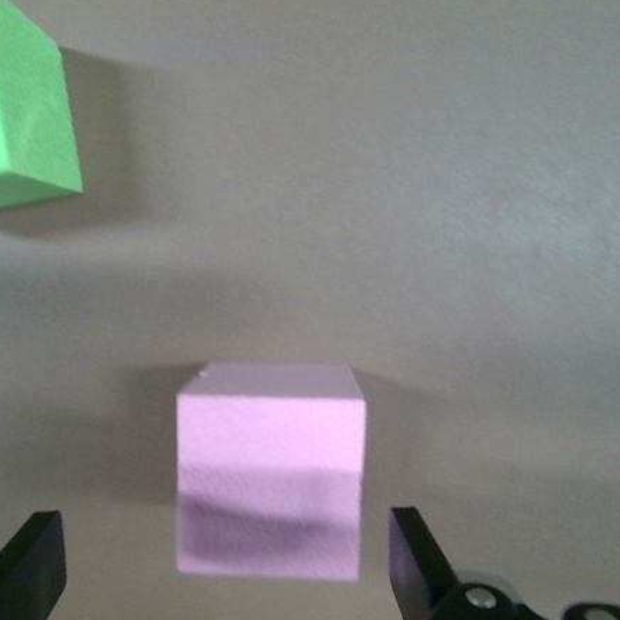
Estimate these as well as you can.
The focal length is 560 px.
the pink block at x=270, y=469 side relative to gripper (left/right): right
